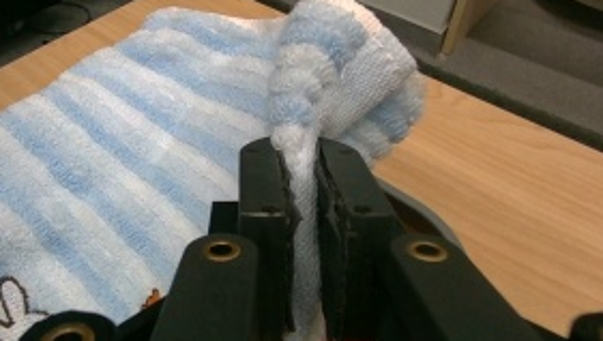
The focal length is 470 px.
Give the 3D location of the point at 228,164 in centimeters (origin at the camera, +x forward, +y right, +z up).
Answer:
(14.6, -2.3, 0.2)

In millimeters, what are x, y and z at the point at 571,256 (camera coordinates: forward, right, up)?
(285, 153, -49)

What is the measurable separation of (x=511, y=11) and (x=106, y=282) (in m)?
1.739

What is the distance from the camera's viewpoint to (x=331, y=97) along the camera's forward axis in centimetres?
12.7

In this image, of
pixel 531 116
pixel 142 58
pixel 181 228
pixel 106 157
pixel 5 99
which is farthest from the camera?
pixel 531 116

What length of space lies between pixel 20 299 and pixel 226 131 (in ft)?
0.256

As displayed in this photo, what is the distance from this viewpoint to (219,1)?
0.447 m

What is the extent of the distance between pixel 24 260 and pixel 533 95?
1.400 m

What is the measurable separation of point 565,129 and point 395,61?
1.266 meters

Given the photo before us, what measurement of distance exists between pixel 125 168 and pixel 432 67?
1.328 m

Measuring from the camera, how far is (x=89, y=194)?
143 mm

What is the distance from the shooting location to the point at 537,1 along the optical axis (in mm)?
1647

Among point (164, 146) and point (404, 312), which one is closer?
point (404, 312)

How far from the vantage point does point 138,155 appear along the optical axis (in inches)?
6.11

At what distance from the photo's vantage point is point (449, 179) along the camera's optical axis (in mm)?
317

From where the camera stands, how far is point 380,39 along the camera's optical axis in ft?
0.435

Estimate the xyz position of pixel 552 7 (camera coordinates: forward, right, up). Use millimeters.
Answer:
(1622, 837, 550)

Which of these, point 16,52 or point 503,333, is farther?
point 16,52

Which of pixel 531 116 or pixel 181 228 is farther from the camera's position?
pixel 531 116

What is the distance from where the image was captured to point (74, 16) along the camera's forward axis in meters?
1.398

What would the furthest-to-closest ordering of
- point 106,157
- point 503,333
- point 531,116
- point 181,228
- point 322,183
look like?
point 531,116
point 106,157
point 181,228
point 322,183
point 503,333

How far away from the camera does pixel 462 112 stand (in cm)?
36.1

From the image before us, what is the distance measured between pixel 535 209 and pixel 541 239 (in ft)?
0.072
